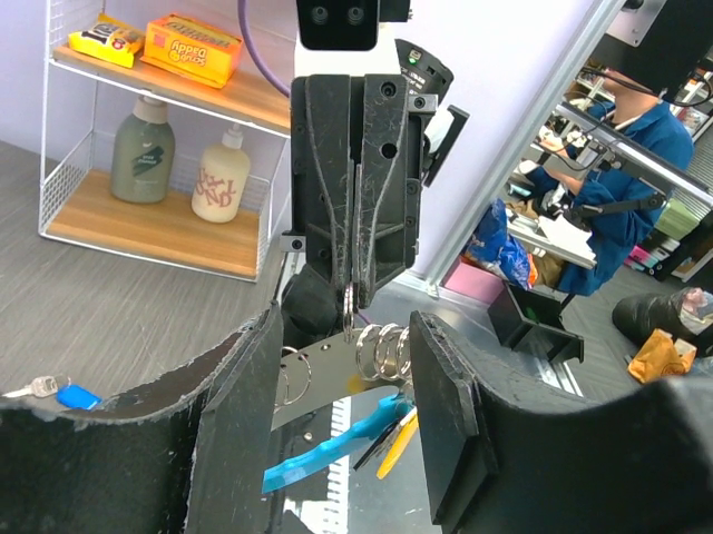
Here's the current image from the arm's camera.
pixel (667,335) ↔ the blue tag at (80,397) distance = 3161mm
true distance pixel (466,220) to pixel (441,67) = 535mm
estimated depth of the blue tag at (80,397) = 441mm
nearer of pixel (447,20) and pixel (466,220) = pixel (447,20)
